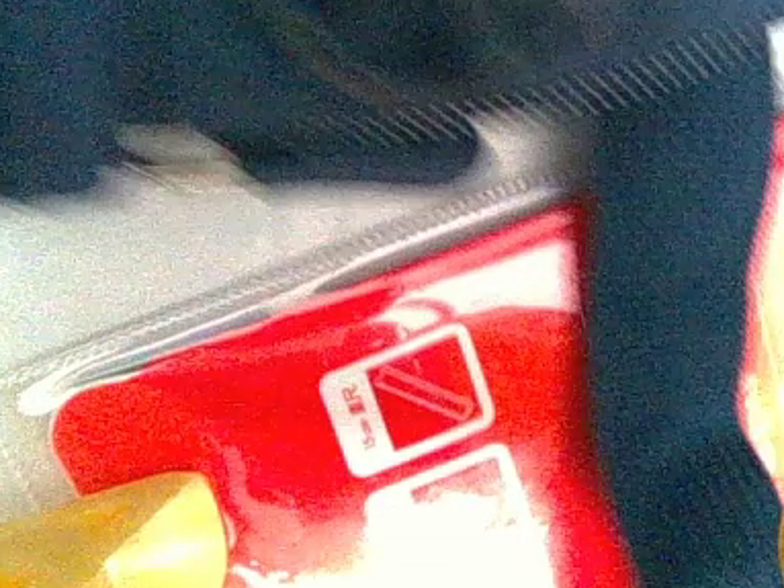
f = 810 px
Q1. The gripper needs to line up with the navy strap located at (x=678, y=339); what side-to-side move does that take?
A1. 0.024 m to the right

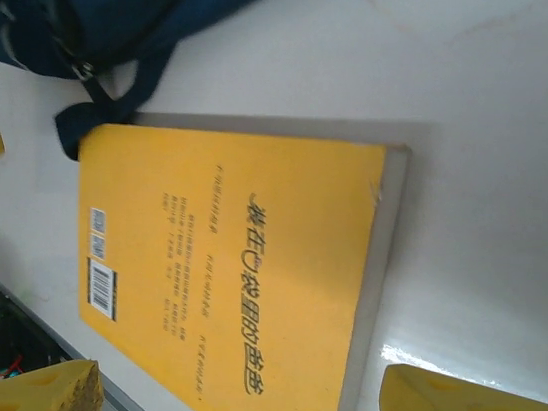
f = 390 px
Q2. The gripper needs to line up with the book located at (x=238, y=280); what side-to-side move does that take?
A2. 0.001 m to the left

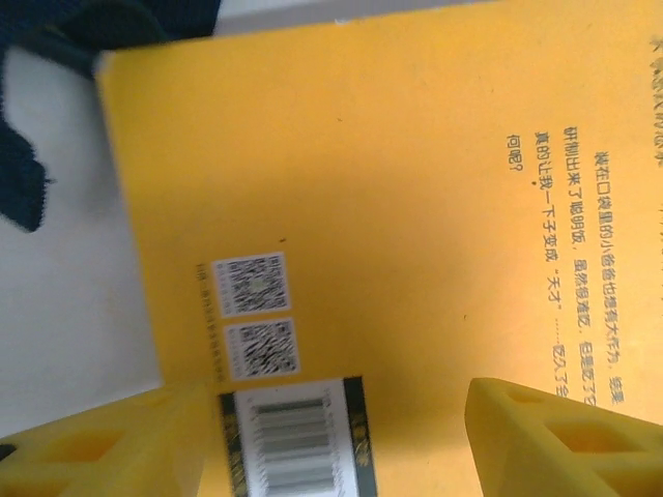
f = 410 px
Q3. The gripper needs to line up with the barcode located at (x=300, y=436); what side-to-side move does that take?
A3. 0.009 m to the left

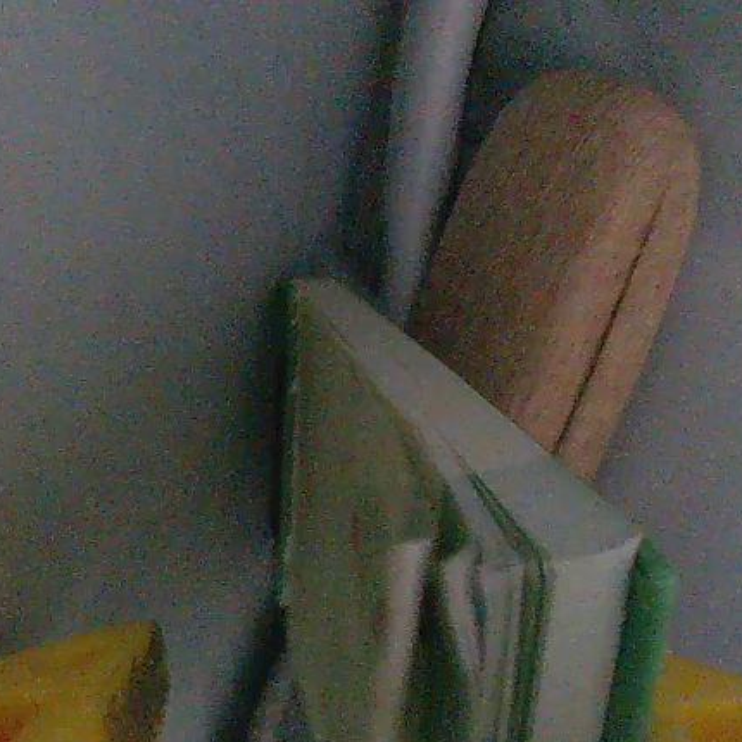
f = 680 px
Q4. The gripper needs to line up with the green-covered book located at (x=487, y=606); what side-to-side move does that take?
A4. 0.012 m to the right

